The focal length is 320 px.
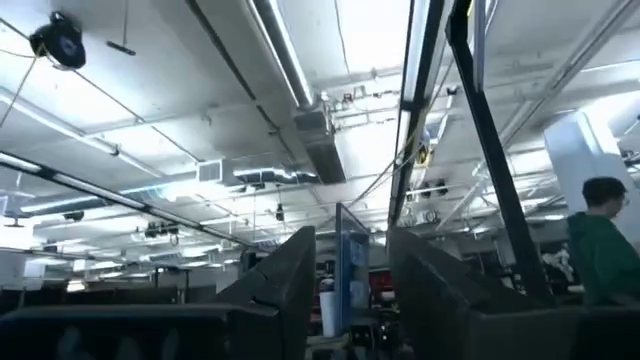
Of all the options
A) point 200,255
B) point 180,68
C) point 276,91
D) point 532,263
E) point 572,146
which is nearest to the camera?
point 532,263

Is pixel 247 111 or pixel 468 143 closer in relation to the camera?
pixel 247 111

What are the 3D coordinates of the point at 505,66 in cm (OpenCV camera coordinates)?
(126.4, -80.7, 222.4)

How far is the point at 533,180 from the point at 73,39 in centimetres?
422.3

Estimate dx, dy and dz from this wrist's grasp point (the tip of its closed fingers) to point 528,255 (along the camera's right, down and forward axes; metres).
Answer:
(0.450, 0.143, 0.608)

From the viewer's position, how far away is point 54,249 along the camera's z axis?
4228 millimetres

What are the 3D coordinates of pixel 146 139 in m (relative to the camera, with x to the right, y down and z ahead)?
(-1.463, -0.360, 2.668)

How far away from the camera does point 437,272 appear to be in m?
0.072

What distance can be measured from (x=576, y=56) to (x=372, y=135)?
148.5cm

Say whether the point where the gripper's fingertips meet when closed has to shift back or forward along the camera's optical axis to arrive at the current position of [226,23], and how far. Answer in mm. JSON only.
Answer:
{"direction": "forward", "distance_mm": 1633}

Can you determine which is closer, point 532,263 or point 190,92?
point 532,263

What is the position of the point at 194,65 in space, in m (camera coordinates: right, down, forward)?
(-0.800, -0.731, 2.006)

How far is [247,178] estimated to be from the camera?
3.244m

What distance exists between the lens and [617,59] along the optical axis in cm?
225.6

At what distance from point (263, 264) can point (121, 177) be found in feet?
12.084

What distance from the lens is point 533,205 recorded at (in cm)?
374.9

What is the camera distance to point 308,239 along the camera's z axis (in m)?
0.092

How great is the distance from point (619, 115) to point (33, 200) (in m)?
5.847

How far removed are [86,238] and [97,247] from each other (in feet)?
0.592

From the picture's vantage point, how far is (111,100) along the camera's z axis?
222.0 centimetres

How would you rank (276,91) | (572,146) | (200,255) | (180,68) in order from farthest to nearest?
(200,255)
(572,146)
(276,91)
(180,68)

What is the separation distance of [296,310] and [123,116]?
110.06 inches

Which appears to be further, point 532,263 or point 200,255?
point 200,255

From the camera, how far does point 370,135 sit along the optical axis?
2816 millimetres

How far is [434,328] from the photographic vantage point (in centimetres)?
7.1

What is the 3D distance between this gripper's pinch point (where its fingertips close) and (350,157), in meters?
3.031

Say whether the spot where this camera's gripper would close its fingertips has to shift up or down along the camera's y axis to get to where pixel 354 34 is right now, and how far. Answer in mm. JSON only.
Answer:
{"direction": "up", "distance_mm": 874}
